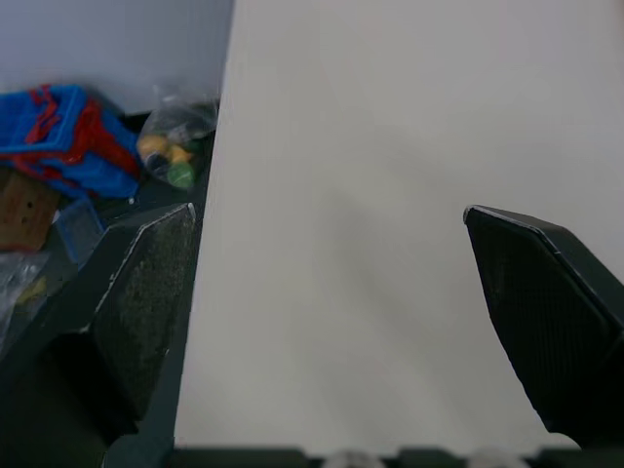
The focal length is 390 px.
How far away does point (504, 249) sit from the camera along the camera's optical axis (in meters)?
0.082

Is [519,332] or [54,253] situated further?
[54,253]

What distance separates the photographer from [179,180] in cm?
95.3

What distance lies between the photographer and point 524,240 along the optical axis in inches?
2.91

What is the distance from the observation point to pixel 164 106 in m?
0.919

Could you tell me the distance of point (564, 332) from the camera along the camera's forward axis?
64 mm

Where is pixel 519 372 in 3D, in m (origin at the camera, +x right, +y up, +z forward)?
(0.042, -0.028, 0.077)

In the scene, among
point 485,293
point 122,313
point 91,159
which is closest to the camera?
point 122,313

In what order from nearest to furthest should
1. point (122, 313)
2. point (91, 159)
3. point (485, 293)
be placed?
point (122, 313) < point (485, 293) < point (91, 159)

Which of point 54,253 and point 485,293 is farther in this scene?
point 54,253

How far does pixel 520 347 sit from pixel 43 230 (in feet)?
3.955

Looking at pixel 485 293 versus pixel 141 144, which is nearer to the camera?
pixel 485 293

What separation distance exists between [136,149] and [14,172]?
29.6cm

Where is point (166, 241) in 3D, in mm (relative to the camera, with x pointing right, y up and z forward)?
(-30, -2, 79)

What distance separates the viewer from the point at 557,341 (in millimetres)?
66

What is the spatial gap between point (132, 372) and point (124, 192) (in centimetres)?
103.5

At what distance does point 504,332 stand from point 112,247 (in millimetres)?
80

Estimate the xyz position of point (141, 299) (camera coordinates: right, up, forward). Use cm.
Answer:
(-3.0, -1.2, 6.8)

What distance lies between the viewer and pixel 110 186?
96.4 cm

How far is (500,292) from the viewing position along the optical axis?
83mm

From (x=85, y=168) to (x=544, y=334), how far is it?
103.3cm

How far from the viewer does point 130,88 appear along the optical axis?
2.906ft

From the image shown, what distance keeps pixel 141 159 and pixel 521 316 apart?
3.466 ft
